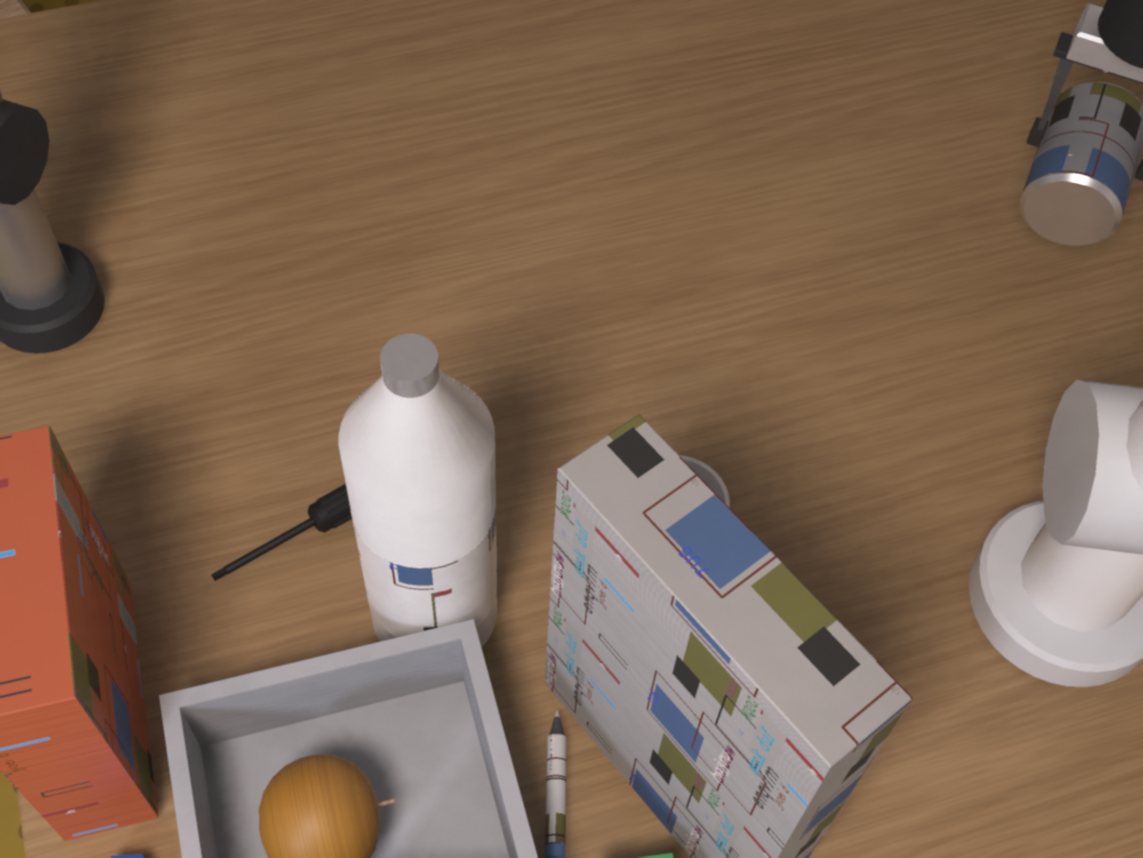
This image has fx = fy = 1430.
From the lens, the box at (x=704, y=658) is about 710 mm away.
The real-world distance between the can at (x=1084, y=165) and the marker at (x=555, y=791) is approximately 587 mm.
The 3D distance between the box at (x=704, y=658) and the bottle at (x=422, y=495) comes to 182 mm.
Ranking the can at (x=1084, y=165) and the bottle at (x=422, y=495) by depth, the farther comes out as the can.
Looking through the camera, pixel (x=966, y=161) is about 1251 mm away.
